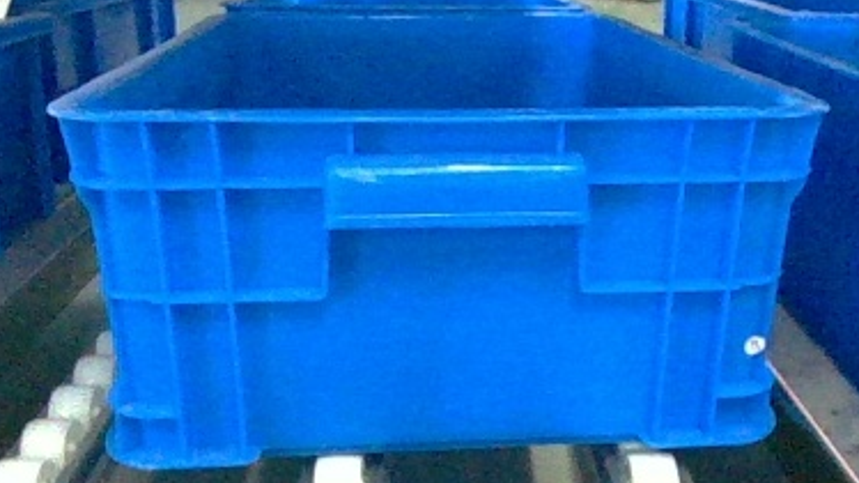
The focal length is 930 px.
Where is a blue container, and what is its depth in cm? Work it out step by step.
Pixel: (375, 226)
Edge pixels: (100, 243), (787, 214)
Span in pixels = √((787 - 100)² + (243 - 214)²) = 688 px
True span ≈ 28.9 cm
Depth = focal length · true span / span in pixels = 930 · 28.9 / 688 = 39.1 cm
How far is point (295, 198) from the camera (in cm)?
37.2
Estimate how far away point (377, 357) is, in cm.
40.8
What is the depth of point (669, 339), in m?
0.413
